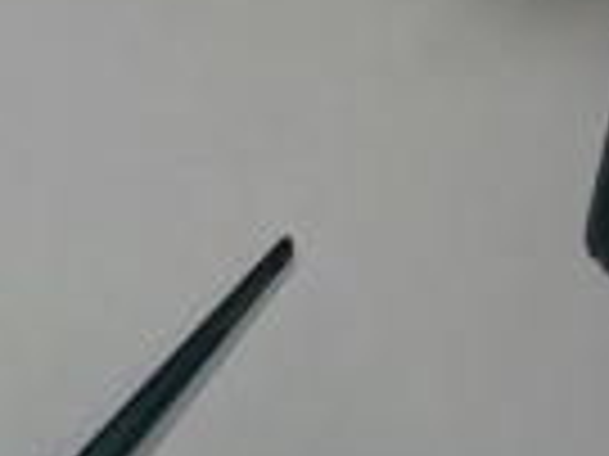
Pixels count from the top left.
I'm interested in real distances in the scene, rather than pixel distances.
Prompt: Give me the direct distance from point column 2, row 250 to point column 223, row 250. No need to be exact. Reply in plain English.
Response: Roughly 6 cm in a straight line.

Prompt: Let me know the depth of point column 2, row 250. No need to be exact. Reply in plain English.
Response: The depth is 24 cm.

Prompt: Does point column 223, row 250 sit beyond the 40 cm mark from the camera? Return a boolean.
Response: false

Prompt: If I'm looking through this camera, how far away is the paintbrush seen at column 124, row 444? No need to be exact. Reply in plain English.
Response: Depth: 20 cm.

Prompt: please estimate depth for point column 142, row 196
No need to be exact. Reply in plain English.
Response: Approximately 27 cm.

